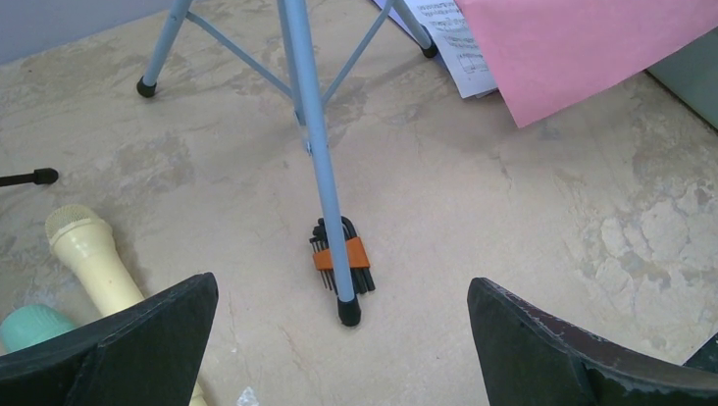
Input: What distance separates the spot at (118, 8) from the camera?
Output: It's roughly 22.3 inches from the lens.
Input: From where this photo was taken, how far away is the spot at (240, 378)?
Output: Its depth is about 13.6 inches.
Input: Distance of the spot at (555, 386) from the lens?
Output: 3.2 inches, roughly.
Input: Distance from the spot at (606, 159) to the spot at (614, 356)?
Output: Around 18.1 inches.
Input: I'm wondering how far the spot at (118, 8) is from the spot at (157, 176).
Output: They're about 11.0 inches apart.
